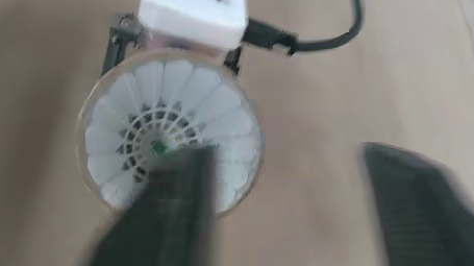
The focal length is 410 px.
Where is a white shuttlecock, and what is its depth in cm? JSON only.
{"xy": [164, 100], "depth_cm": 13.4}
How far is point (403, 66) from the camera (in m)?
0.451
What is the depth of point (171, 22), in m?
0.179
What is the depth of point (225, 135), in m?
0.143
